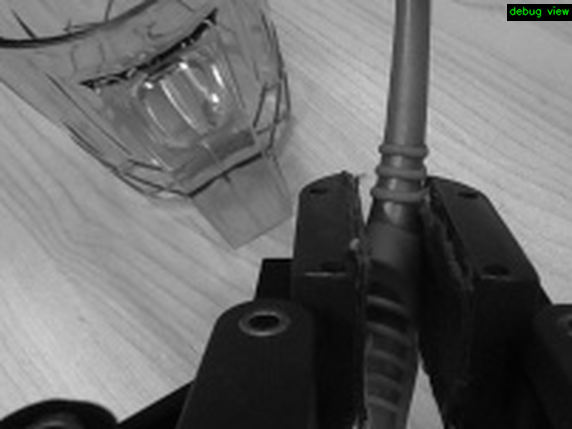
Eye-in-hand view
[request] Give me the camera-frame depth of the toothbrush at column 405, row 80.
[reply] 9.4cm
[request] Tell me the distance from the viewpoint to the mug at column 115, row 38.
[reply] 12.9cm
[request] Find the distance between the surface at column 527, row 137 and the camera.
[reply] 20.9cm
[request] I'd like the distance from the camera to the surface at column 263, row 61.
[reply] 17.5cm
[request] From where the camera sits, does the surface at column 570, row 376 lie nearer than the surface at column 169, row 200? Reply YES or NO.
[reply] YES
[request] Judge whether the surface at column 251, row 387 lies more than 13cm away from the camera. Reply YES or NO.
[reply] NO
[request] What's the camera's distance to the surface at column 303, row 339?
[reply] 7.1cm
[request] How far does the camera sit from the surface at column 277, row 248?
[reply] 21.1cm
